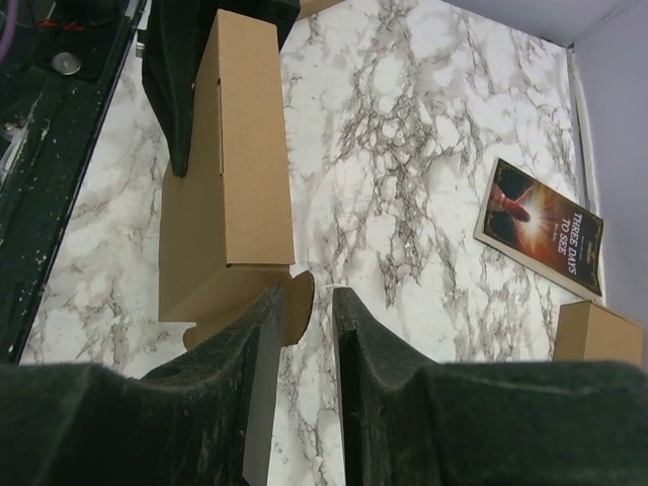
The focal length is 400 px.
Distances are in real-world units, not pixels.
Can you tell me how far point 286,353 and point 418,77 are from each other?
463 mm

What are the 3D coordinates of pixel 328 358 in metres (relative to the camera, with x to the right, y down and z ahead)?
(0.003, 0.132, 0.463)

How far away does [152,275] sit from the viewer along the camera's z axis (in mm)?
435

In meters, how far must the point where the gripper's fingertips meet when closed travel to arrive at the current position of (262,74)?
0.12

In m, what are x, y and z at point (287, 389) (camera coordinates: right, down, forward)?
(-0.043, 0.160, 0.441)

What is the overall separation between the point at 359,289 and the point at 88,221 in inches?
12.57

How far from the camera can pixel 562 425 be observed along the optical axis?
3.1cm

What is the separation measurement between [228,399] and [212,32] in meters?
0.20

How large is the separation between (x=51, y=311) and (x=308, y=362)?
27.3 centimetres

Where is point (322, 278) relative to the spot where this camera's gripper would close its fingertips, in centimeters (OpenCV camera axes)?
(0.3, 2.3, 33.9)

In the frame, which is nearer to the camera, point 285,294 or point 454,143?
point 285,294

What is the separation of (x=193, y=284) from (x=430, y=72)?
564mm

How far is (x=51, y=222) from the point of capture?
0.42m

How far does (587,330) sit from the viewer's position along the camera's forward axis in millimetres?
517

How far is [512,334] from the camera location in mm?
542

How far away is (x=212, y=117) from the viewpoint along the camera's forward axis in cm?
19.6

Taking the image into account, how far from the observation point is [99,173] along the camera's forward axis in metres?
0.45

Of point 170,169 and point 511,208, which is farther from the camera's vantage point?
point 511,208

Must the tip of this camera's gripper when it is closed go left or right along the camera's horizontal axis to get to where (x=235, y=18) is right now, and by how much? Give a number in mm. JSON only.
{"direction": "left", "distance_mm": 39}

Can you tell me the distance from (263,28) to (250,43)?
0.045 feet

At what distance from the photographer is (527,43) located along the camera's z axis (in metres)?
0.72

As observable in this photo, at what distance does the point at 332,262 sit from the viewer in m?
0.50

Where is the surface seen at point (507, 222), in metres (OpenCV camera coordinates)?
(0.264, -0.033, 0.576)

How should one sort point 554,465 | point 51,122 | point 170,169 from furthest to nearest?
point 51,122 → point 170,169 → point 554,465

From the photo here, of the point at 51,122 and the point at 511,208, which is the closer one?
the point at 51,122

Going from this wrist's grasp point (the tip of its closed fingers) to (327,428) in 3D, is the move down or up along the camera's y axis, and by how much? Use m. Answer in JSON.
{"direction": "down", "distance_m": 0.186}

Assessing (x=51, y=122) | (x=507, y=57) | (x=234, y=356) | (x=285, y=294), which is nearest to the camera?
(x=234, y=356)
